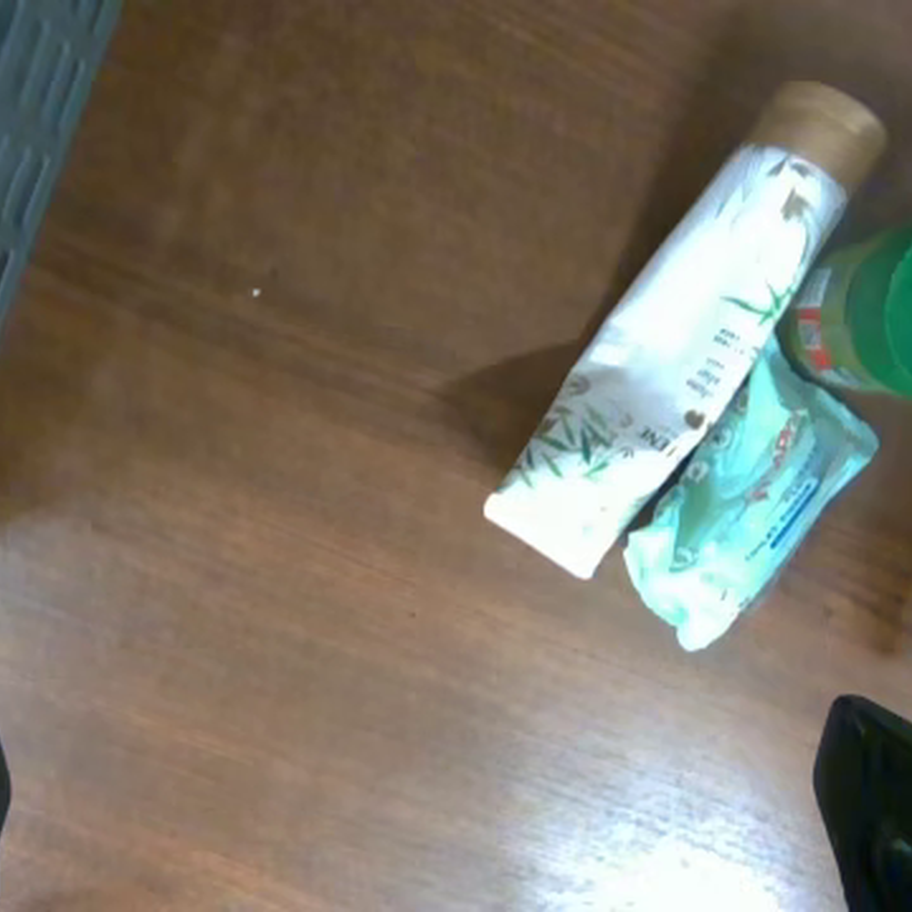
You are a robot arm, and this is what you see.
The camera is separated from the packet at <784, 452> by thirteen inches.
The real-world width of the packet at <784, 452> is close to two inches.
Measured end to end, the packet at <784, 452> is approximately five inches.
